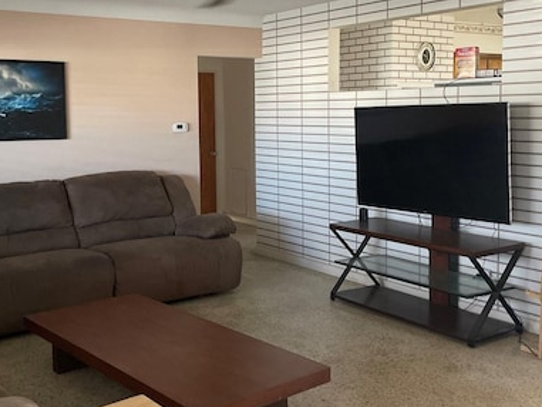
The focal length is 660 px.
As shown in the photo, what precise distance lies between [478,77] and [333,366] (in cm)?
287

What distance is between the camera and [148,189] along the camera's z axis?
17.9ft

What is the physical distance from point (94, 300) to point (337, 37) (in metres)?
2.94

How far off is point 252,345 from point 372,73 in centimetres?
324

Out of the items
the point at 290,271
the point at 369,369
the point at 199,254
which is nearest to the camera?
the point at 369,369

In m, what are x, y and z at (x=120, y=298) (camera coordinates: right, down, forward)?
(-0.92, 0.57, 4.01)

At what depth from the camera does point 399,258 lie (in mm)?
4980

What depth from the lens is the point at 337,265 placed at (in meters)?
5.63

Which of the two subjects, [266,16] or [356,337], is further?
[266,16]

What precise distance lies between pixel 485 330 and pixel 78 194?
311 centimetres

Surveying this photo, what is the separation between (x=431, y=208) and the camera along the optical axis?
14.6 ft

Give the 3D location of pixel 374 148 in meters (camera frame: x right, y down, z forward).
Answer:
(0.76, -0.40, 4.83)

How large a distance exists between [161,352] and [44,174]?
270 centimetres

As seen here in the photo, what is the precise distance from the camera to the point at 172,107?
5926mm

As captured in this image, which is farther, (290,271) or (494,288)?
(290,271)

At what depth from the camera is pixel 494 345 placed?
13.2ft

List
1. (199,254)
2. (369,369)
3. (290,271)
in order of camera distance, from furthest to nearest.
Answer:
(290,271)
(199,254)
(369,369)

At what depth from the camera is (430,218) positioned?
4.83 metres

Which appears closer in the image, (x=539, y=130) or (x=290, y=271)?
(x=539, y=130)

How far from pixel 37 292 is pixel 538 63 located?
3.47 metres

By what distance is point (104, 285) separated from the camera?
178 inches

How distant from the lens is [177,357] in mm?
3049

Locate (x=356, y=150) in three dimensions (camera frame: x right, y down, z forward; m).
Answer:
(0.65, -0.41, 5.01)
